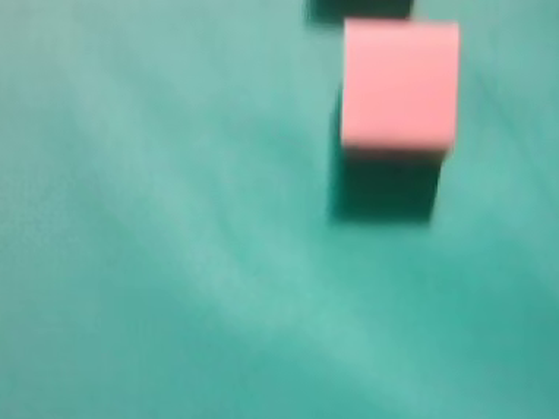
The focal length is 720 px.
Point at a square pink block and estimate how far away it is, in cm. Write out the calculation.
Location: (403, 63)
Endpoints: (397, 151), (403, 22)
Apparent span = sqrt((403 - 397)^2 + (151 - 22)^2) = 129 px
Physical span: about 3.4 cm
Depth = focal length * physical span / apparent span = 720 * 3.4 / 129 = 19.0 cm
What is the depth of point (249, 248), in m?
0.221
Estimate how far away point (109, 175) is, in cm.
22.0
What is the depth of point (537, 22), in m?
0.217
